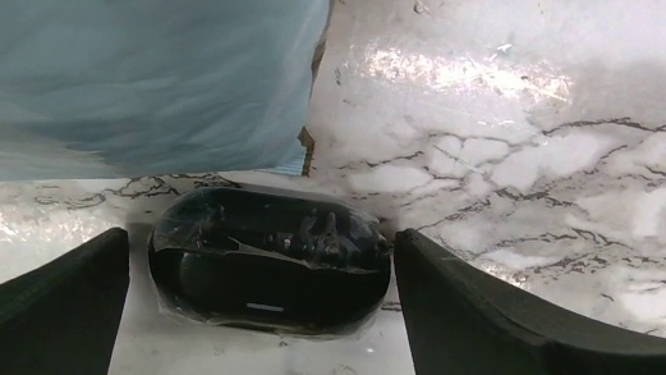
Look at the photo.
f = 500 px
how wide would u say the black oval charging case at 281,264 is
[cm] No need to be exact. Roughly 4 centimetres
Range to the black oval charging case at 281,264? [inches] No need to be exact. Roughly 5 inches
